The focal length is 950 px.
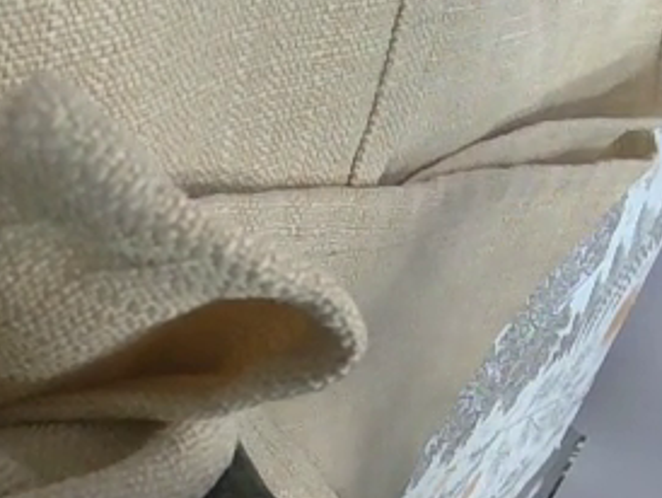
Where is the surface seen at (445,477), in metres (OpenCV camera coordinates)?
(0.045, 0.092, 0.385)

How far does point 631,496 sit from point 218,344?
2.161ft

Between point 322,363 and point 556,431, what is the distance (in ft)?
1.747

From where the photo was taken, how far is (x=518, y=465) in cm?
53.5

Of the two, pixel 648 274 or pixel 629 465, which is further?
pixel 629 465

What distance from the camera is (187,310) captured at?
9.0cm

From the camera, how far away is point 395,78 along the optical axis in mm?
161

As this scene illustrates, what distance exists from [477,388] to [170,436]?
261 millimetres

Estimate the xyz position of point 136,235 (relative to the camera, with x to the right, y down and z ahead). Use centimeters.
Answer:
(-1.7, -0.1, 8.1)

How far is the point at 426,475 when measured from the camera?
0.351 m

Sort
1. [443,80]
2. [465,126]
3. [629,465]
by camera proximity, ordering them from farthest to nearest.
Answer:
[629,465] → [465,126] → [443,80]

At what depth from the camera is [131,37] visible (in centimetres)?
10.1

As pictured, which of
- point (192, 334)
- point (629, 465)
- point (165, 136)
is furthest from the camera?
point (629, 465)

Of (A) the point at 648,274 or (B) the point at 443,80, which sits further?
(A) the point at 648,274

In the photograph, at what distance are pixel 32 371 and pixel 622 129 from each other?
22.2cm

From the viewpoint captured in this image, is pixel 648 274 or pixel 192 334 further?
pixel 648 274

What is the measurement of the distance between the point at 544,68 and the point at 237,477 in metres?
0.147

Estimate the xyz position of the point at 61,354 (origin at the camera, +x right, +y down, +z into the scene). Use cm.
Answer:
(-2.6, 1.0, 8.8)

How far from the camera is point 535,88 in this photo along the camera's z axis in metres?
0.225

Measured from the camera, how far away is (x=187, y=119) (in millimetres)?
117

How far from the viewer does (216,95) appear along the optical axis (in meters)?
0.122

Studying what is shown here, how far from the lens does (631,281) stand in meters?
0.532

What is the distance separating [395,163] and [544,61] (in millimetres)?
63
